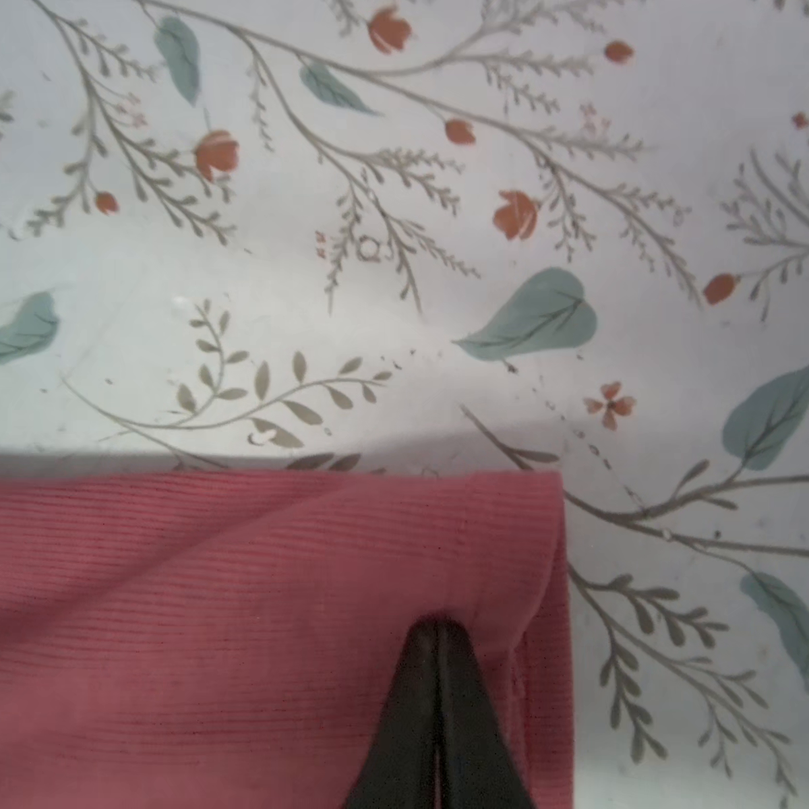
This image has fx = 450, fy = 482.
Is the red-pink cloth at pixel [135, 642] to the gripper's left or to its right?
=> left
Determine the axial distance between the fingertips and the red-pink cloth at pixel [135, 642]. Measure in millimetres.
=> 6 millimetres
